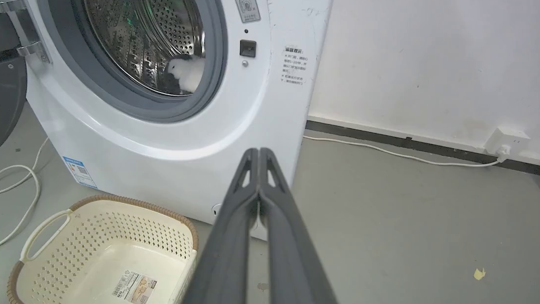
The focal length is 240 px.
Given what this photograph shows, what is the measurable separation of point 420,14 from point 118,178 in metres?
0.934

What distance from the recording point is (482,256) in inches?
25.39

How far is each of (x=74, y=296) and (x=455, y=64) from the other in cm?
116.4

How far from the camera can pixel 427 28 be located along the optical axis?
2.274 ft

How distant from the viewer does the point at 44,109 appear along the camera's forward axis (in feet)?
1.597

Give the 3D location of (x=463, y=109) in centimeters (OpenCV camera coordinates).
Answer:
(64.0, -14.1, 81.1)

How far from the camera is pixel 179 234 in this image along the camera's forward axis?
1.679 feet

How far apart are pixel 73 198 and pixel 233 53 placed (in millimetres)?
681

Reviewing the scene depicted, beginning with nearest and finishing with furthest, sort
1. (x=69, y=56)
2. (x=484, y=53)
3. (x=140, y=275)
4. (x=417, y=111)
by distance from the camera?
(x=69, y=56) → (x=140, y=275) → (x=484, y=53) → (x=417, y=111)

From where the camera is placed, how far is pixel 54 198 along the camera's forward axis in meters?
0.658

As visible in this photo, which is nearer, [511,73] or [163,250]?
[163,250]

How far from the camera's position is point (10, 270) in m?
0.507

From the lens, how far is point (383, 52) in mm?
759

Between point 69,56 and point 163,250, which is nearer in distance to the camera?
point 69,56

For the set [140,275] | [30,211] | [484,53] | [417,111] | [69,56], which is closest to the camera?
[69,56]

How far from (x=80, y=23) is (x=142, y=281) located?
554 millimetres

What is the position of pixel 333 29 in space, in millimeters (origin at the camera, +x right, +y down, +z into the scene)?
(202, -387, 751)

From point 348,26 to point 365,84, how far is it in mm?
203

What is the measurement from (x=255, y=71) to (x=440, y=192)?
30.25 inches

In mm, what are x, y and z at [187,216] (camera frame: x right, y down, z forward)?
(-215, 167, 617)

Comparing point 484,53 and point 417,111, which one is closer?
point 484,53

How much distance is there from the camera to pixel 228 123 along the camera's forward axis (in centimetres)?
41.1

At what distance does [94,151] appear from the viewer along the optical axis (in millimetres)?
535
